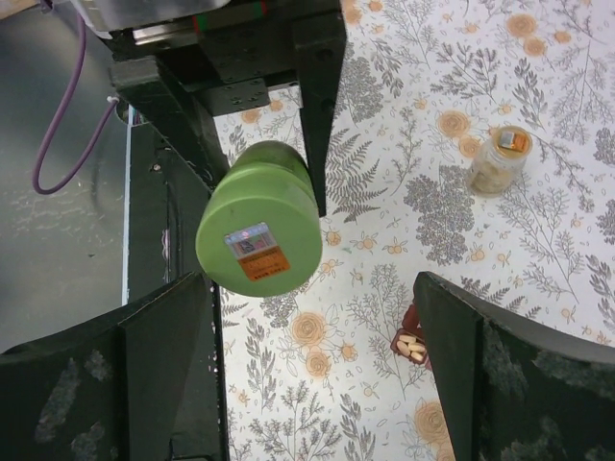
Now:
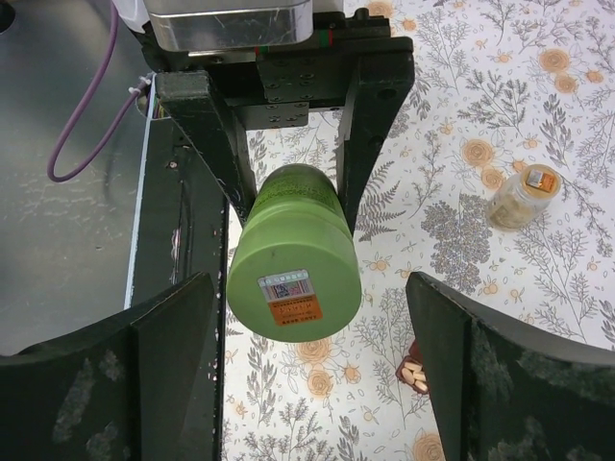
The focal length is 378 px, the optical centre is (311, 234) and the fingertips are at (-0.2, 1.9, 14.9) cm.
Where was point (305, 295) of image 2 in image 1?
[269, 248]
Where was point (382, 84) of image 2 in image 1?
[317, 45]
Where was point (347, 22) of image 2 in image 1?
out of view
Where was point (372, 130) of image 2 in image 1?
[321, 93]
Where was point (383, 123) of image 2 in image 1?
[329, 85]
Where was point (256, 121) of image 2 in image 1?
[219, 105]
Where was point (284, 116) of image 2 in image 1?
[245, 97]
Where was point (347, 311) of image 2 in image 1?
[312, 259]
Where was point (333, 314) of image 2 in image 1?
[300, 263]
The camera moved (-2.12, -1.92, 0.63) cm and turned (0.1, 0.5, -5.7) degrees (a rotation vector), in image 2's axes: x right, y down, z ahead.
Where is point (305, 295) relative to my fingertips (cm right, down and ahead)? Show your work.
Same point in image 1: (269, 248)
Lens distortion: small
Corrected for the turn = (269, 248) rotated by (-0.1, -0.5, 5.7) degrees = (264, 244)
Disparity in y = 244 − 295 = -51 px
Pixels from centre = 244 − 234 = 10 px
Depth = (focal length × move down − pixels from centre × move ahead) / disparity = (378 × (-1.92) − 10 × 0.63) / (-51) = (-725.76 − 6.3) / (-51) = -732.06 / (-51) = 14.4 cm
Right of the camera = (x − centre x) × depth / focal length = (305 − 311) × 14.4 / 378 = -0.2 cm
Down from the camera = (y − centre y) × depth / focal length = (295 − 234) × 14.4 / 378 = 2.3 cm
From the fingertips = (right, down, depth) − fingertips = (-0.2, 2.3, 14.4) − (-0.2, 1.9, 14.9) = (0.0, 0.4, -0.5) cm
Between the fingers? yes
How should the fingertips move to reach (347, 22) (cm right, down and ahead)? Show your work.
Same point in image 1: out of view, so can't triangulate
Estimated depth ≈ 14.8 cm
Right of the camera = (x − centre x) × depth / focal length = (347 − 311) × 14.8 / 378 = 1.4 cm
Down from the camera = (y − centre y) × depth / focal length = (22 − 234) × 14.8 / 378 = -8.3 cm
From the fingertips = (right, down, depth) − fingertips = (1.4, -8.3, 14.8) − (-0.2, 1.9, 14.9) = (1.6, -10.2, -0.1) cm
Between the fingers? no
